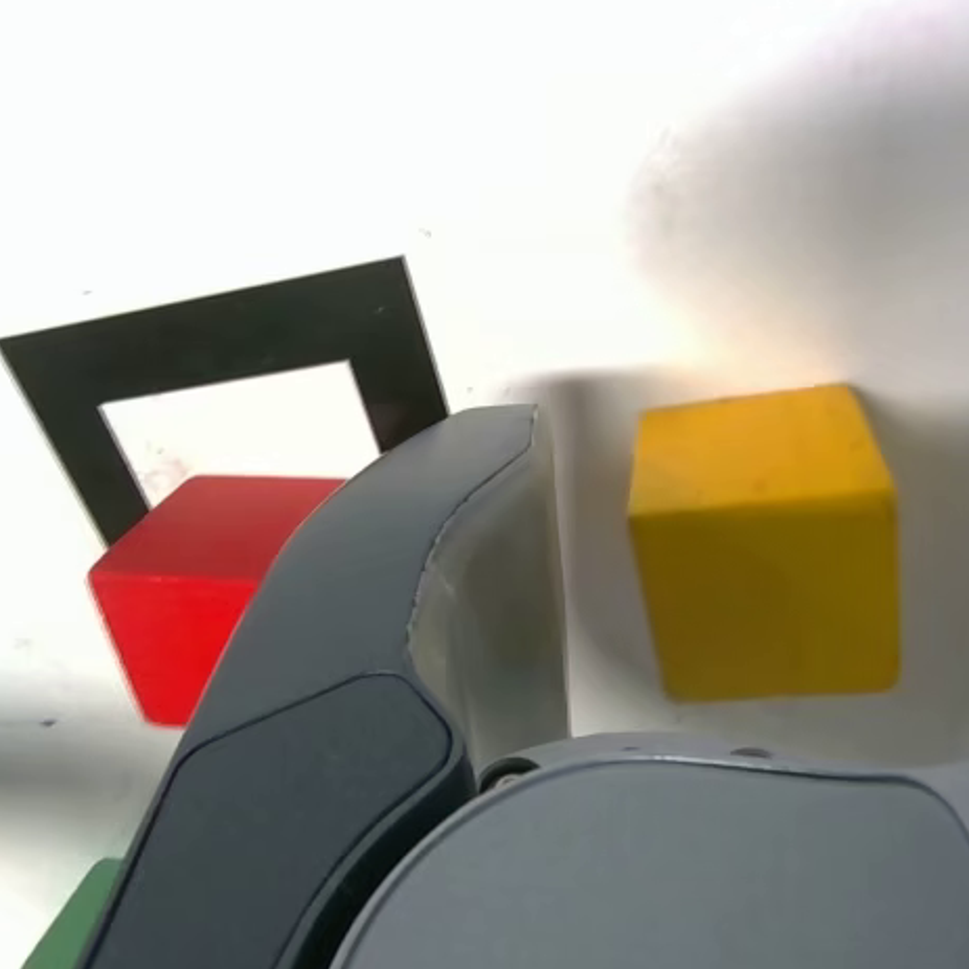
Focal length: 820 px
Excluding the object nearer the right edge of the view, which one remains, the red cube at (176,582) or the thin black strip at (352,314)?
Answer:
The red cube.
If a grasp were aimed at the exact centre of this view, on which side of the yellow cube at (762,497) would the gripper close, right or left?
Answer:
Left.
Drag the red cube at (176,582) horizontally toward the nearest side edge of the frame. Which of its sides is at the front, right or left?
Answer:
Left.
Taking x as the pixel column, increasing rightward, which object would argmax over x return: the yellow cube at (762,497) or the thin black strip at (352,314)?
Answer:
The yellow cube.
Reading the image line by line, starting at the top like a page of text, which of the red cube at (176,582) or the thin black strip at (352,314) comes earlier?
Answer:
The thin black strip.
